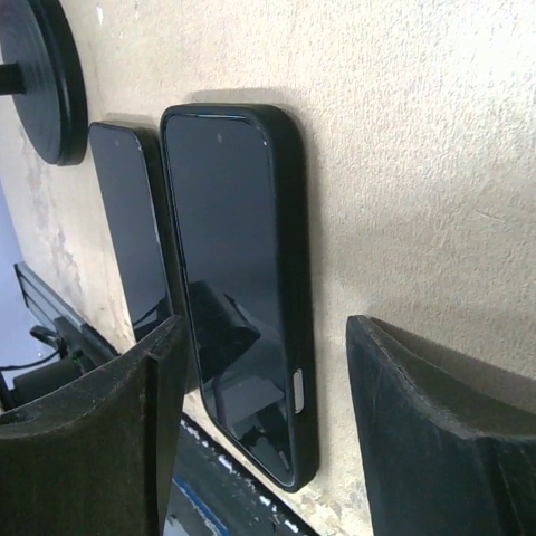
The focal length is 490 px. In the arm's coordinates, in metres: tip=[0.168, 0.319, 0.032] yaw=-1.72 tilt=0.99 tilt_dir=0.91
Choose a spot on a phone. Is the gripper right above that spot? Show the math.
Phone: pixel (233, 145)
Going straight down, the gripper lands at: (323, 302)
Gap right in the image ≈ -0.034 m
Gap up in the image ≈ 0.047 m
Image right, in the arm's axes = (cos(yaw), sin(yaw)) = (cos(-1.72), sin(-1.72)) = (-0.149, -0.989)
Image up, in the arm's axes = (-sin(yaw), cos(yaw)) = (0.989, -0.149)
Move = gap right × image right + gap up × image up = -0.034 × (-0.149, -0.989) + 0.047 × (0.989, -0.149) = (0.052, 0.027) m
New position = tip + move = (0.168, 0.319) + (0.052, 0.027) = (0.220, 0.346) m
Length of the move = √(0.052² + 0.027²) = 0.059 m
Lined up (within 0.02 m)? 0.059 ≥ 0.02, so no
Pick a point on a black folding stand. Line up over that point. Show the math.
Black folding stand: pixel (39, 77)
Going straight down, the gripper lands at: (323, 302)
Gap right in the image ≈ -0.216 m
Gap up in the image ≈ 0.058 m
Image right, in the arm's axes = (cos(yaw), sin(yaw)) = (cos(-1.72), sin(-1.72)) = (-0.149, -0.989)
Image up, in the arm's axes = (-sin(yaw), cos(yaw)) = (0.989, -0.149)
Move = gap right × image right + gap up × image up = -0.216 × (-0.149, -0.989) + 0.058 × (0.989, -0.149) = (0.090, 0.205) m
New position = tip + move = (0.168, 0.319) + (0.090, 0.205) = (0.258, 0.524) m
Length of the move = √(0.090² + 0.205²) = 0.224 m
Lined up to begin with (within 0.02 m)? 0.224 ≥ 0.02, so no
